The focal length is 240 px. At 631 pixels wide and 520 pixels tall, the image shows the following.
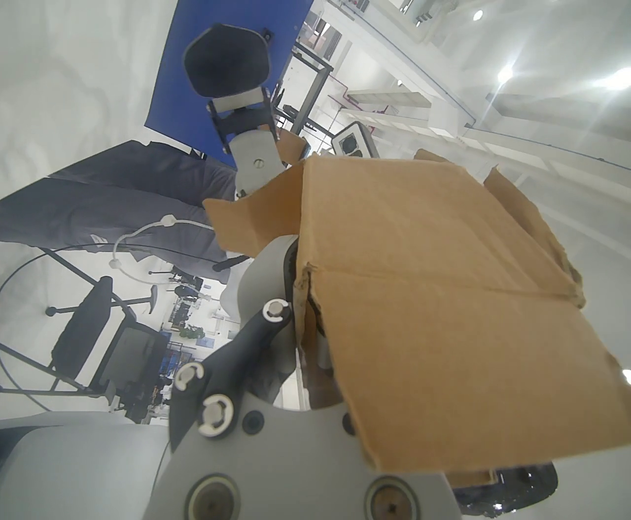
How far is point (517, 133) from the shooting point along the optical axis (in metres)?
4.391

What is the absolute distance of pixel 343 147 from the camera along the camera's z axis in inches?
9.07

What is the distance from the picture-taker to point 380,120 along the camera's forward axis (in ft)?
20.407

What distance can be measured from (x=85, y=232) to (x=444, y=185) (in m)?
0.830

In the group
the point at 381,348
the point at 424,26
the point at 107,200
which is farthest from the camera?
the point at 424,26

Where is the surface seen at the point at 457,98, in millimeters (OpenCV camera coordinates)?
(3201, -3419, 4773)

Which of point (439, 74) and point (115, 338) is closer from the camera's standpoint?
point (115, 338)

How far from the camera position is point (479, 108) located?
15.619ft

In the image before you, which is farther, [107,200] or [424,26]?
[424,26]

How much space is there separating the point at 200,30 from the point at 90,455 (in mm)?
655

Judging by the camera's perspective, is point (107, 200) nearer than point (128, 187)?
Yes

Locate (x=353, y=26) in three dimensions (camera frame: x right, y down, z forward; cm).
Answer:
(92.7, -456.8, 435.4)

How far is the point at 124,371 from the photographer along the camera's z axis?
143.5 centimetres

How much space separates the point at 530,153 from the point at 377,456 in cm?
596.0

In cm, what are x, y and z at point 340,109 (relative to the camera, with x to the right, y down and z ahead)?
(97.6, -426.2, 656.0)

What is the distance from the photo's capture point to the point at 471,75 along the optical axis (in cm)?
458.7

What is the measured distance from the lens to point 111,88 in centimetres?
28.1

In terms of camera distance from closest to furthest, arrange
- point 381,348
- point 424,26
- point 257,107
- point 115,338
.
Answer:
point 381,348, point 257,107, point 115,338, point 424,26

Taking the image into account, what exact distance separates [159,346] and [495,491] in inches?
77.57

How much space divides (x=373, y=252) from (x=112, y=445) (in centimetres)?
42.4

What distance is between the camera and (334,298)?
0.229ft

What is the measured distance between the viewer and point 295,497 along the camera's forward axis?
45 mm

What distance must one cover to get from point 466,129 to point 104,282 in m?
6.565
